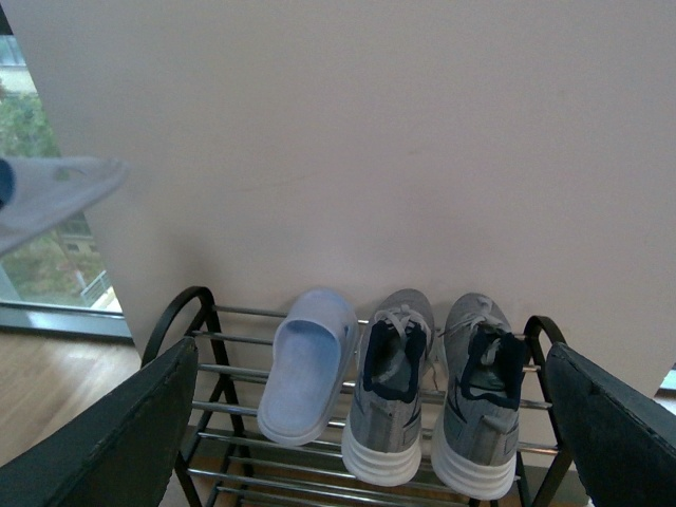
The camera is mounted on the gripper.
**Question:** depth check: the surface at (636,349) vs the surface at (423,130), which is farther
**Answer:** The surface at (636,349).

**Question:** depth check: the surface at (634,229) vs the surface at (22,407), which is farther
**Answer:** The surface at (22,407).

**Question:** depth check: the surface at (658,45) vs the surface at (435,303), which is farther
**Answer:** The surface at (435,303).

